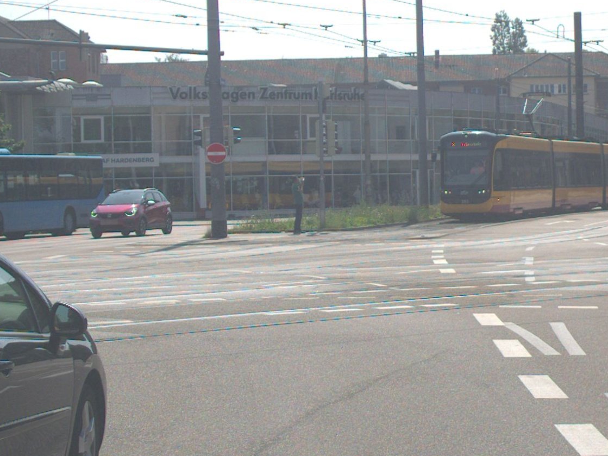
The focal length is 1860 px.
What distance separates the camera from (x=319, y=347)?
1760 centimetres

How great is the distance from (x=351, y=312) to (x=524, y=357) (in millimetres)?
5121

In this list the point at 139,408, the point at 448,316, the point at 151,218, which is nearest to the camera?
the point at 139,408

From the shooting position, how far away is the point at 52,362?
7.90m

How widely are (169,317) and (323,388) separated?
6882 mm

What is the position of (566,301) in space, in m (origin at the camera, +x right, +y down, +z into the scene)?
(3.25, 0.91, 22.97)

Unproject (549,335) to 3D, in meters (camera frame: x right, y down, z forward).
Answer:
(2.45, 1.07, 18.60)

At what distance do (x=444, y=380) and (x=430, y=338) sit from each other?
313cm

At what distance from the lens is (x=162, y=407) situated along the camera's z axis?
13224mm

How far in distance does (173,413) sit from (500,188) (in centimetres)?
5668

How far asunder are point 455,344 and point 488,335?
921 mm

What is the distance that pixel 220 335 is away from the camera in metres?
18.6

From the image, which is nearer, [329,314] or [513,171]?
[329,314]

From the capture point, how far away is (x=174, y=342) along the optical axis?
1786 cm

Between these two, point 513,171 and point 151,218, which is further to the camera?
point 513,171

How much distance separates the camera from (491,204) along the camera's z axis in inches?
2708

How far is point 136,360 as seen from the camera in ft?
53.9

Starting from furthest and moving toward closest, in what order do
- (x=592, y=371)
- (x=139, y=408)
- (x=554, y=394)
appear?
(x=592, y=371) → (x=554, y=394) → (x=139, y=408)

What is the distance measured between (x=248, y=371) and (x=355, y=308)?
6560 millimetres

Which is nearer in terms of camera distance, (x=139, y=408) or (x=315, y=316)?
(x=139, y=408)

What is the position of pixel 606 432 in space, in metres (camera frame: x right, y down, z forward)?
(1.94, 1.30, 11.90)

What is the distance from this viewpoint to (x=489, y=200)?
6879 cm

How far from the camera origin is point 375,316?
20.7 m
